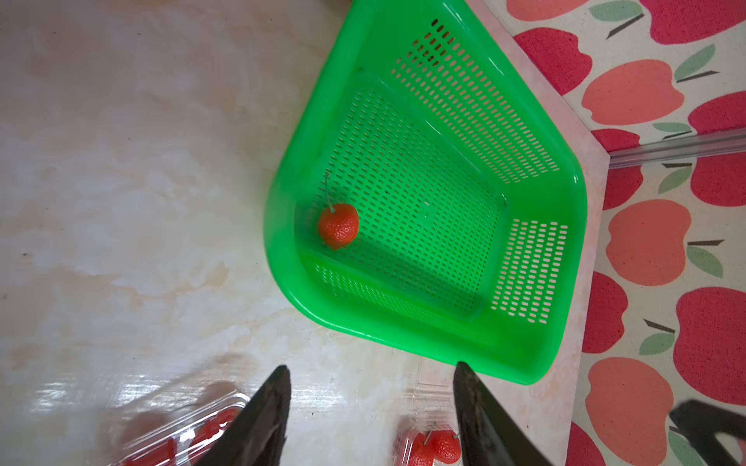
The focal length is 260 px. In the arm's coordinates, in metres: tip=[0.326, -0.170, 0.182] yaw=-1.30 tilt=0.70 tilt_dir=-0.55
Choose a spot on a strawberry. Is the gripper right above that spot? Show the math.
Strawberry: pixel (444, 442)
Going straight down, the gripper lands at: (305, 316)
Offset right in the picture ≈ 0.195 m
Offset up in the picture ≈ -0.199 m
Picture right, in the arm's axes = (cos(yaw), sin(yaw)) = (cos(-1.30), sin(-1.30)) = (0.267, -0.964)
Picture up, in the arm's axes = (-sin(yaw), cos(yaw)) = (0.964, 0.267)
Move = offset right × picture right + offset up × picture up = 0.195 × (0.267, -0.964) + (-0.199) × (0.964, 0.267) = (-0.140, -0.241) m
New position = tip + move = (0.326, -0.170) + (-0.140, -0.241) = (0.186, -0.411) m
Length of the move = √((-0.140)² + (-0.241)²) = 0.279 m
Lined up (within 0.02 m)? 0.279 ≥ 0.02, so no
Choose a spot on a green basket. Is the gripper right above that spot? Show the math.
Green basket: pixel (433, 136)
Going straight down, the gripper lands at: (305, 316)
Offset right in the picture ≈ 0.190 m
Offset up in the picture ≈ 0.154 m
Picture right, in the arm's axes = (cos(yaw), sin(yaw)) = (cos(-1.30), sin(-1.30)) = (0.267, -0.964)
Picture up, in the arm's axes = (-sin(yaw), cos(yaw)) = (0.964, 0.267)
Move = offset right × picture right + offset up × picture up = 0.190 × (0.267, -0.964) + 0.154 × (0.964, 0.267) = (0.199, -0.142) m
New position = tip + move = (0.326, -0.170) + (0.199, -0.142) = (0.525, -0.312) m
Length of the move = √(0.199² + (-0.142)²) = 0.244 m
Lined up (within 0.02 m)? 0.244 ≥ 0.02, so no
